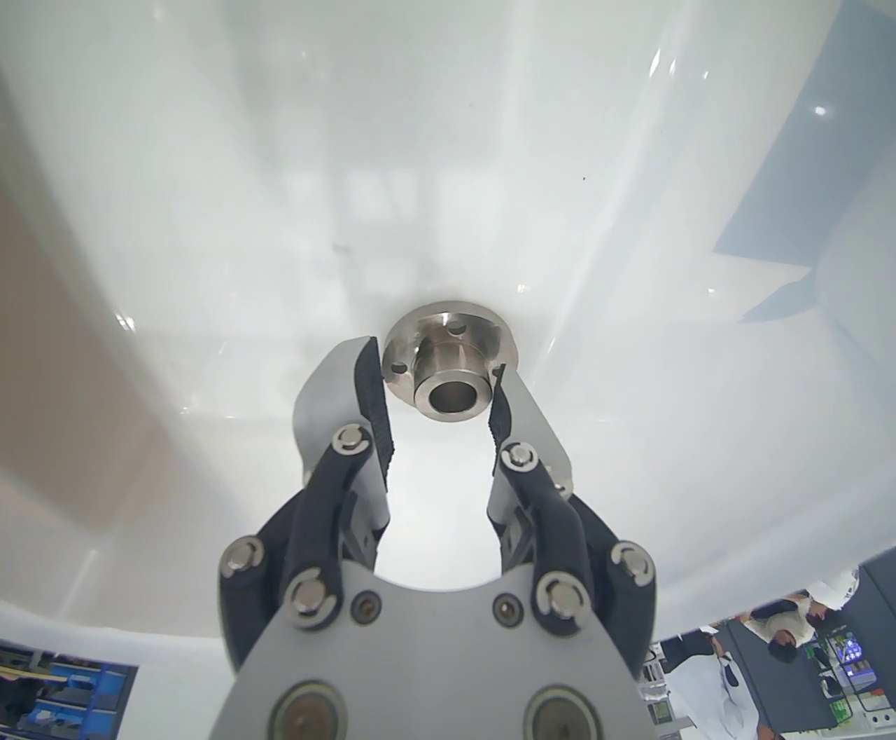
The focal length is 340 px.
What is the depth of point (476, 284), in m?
0.119
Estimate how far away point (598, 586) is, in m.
0.070
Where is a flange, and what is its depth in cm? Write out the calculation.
Pixel: (443, 353)
Edges: (411, 405), (483, 307)
Span in pixels = sqrt((483 - 411)^2 + (405 - 307)^2) = 122 px
Real span ≈ 4.5 cm
Distance from the camera = focal length * real span / span in pixels = 340 * 4.5 / 122 = 12.5 cm
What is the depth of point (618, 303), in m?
0.131
